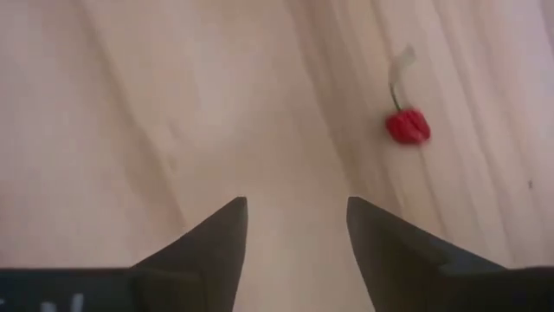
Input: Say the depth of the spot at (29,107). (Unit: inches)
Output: 7.0 inches.
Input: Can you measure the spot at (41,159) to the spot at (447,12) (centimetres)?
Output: 27.7 centimetres.
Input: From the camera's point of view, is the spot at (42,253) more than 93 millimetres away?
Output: Yes.
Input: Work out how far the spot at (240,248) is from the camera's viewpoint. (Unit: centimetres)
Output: 9.0 centimetres.
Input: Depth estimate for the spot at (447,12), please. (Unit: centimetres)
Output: 17.0 centimetres.
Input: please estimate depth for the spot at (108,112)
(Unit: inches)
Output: 7.0 inches.
